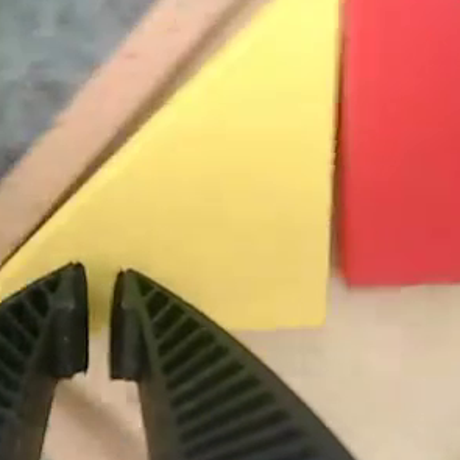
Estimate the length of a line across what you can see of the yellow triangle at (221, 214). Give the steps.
Actual span ≈ 4.9 cm
Edge pixels: (136, 131), (324, 316)
Span in the image = sqrt((324 - 136)^2 + (316 - 131)^2) = 264 px
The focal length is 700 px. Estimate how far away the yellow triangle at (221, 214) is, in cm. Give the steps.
Distance = focal length * actual span / span in the image = 700 * 4.9 / 264 = 13.0 cm
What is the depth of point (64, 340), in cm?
11.3
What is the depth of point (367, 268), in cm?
13.3
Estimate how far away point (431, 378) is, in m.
0.142
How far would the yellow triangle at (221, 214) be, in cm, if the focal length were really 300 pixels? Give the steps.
Distance = focal length * actual span / span in the image = 300 * 4.9 / 264 = 5.6 cm
